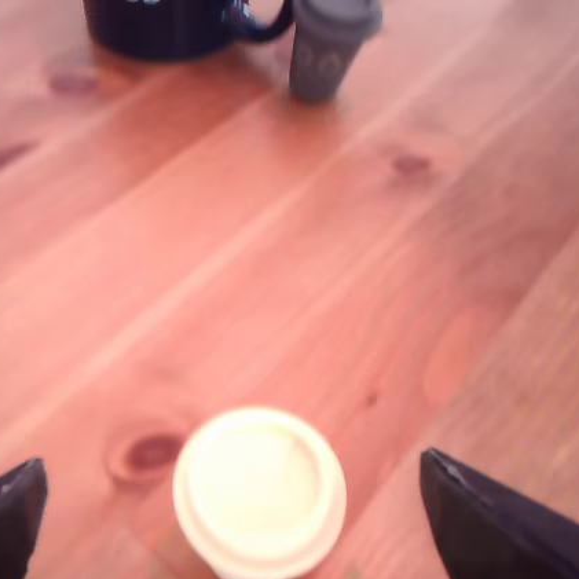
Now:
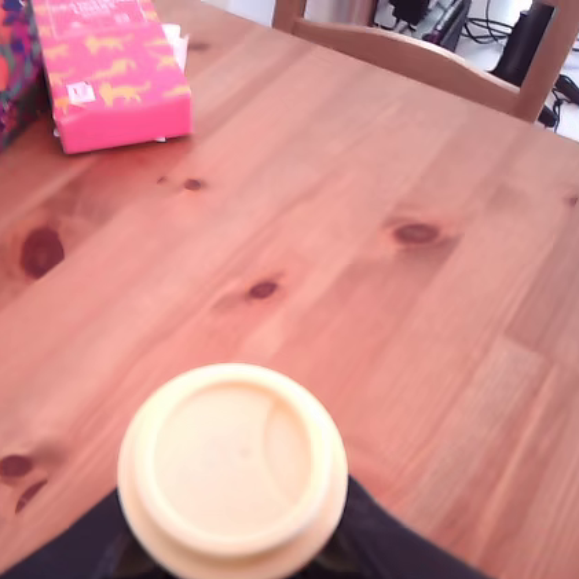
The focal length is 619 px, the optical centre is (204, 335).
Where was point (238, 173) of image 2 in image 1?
out of view
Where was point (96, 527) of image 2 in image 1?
on the gripper
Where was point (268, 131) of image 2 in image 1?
out of view
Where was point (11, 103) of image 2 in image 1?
out of view
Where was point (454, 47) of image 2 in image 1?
out of view
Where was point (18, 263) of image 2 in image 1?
out of view
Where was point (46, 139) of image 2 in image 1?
out of view
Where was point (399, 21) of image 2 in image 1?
out of view
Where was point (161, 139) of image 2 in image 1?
out of view
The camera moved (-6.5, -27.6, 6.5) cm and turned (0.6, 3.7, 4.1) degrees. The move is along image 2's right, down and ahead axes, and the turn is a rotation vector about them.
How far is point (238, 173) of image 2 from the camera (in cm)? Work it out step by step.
In image 1: out of view, so can't triangulate
Depth by eye ≈ 42.1 cm
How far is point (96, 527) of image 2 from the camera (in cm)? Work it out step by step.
In image 1: it moves with the camera, so can't triangulate
Depth by eye ≈ 9.6 cm
